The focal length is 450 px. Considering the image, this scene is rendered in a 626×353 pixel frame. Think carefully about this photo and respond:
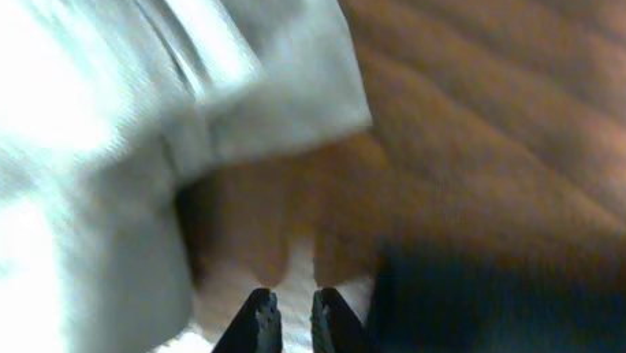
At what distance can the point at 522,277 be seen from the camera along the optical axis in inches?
4.18

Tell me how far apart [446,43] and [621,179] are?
0.165 ft

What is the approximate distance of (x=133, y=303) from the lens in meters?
0.09

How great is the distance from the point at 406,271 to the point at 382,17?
5.8cm

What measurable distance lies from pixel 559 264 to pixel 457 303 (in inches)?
0.99

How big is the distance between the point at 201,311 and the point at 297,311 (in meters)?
0.02

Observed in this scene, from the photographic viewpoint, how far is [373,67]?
0.10 m

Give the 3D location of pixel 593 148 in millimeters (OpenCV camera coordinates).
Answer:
(62, -6, 100)

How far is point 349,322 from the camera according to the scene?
77 millimetres

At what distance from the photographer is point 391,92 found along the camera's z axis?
3.82 inches

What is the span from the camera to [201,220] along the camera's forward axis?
0.10m

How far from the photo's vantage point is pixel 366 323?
10.8cm

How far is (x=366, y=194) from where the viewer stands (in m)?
0.10

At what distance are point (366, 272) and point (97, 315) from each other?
0.06 metres

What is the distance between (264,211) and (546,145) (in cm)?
6.5

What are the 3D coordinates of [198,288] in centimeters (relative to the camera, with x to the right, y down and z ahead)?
(-2.7, 2.6, 10.6)

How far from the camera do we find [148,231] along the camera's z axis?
85 millimetres

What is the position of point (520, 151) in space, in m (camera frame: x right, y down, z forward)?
(0.046, -0.006, 0.100)
